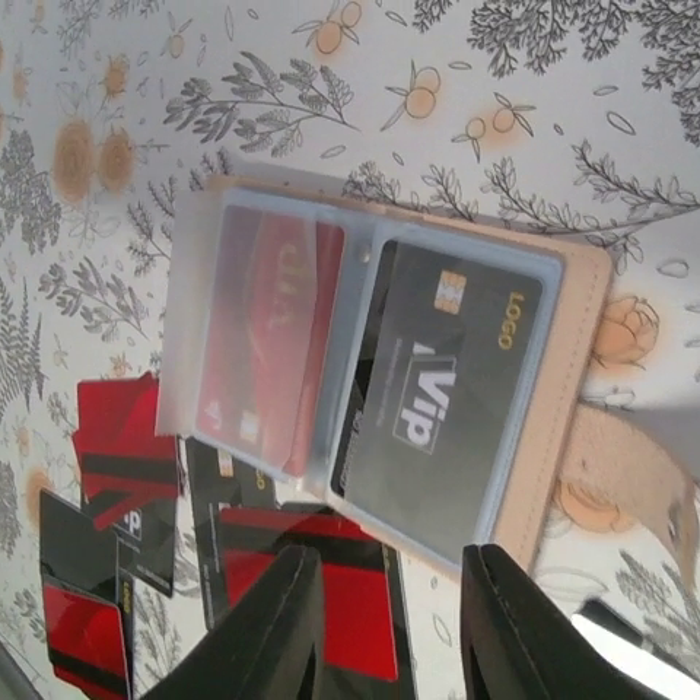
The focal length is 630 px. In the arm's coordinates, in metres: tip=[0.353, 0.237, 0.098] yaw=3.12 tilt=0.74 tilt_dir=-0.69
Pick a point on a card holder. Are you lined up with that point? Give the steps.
Card holder: pixel (575, 379)
Spot straight below the gripper: (594, 479)
Offset right in the image ≈ -0.004 m
Offset up in the image ≈ 0.026 m
Image right, in the arm's axes = (cos(yaw), sin(yaw)) = (cos(3.12), sin(3.12)) = (-1.000, 0.022)
Image up, in the arm's axes = (-sin(yaw), cos(yaw)) = (-0.022, -1.000)
Move = offset right * image right + offset up * image up = -0.004 * (-1.000, 0.022) + 0.026 * (-0.022, -1.000) = (0.003, -0.026) m
Target = tip + move = (0.353, 0.237) + (0.003, -0.026) = (0.356, 0.211) m
Distance to move = sqrt(0.003^2 + (-0.026)^2) = 0.026 m
Lined up (within 0.02 m)? 0.026 >= 0.02, so no
